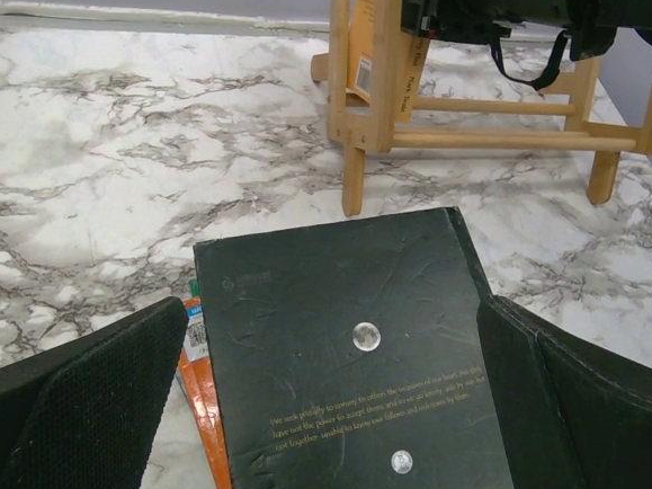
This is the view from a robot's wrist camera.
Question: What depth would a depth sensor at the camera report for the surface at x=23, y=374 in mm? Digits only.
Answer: 88

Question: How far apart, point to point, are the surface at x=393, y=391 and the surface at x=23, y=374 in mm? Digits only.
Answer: 171

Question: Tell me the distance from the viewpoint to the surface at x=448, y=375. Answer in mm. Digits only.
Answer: 236

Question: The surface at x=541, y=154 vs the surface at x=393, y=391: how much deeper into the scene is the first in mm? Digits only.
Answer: 402

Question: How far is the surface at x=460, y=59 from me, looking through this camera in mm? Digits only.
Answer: 681

